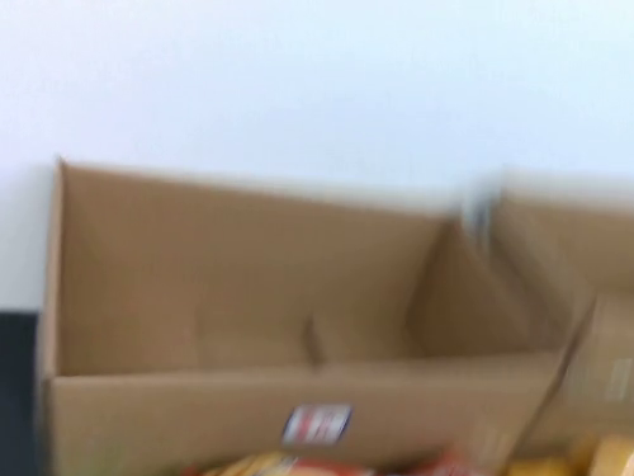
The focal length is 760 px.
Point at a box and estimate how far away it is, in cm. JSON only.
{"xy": [223, 323], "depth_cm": 64.3}
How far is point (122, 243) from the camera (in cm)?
56.1
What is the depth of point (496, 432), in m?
0.54
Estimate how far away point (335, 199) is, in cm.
60.8
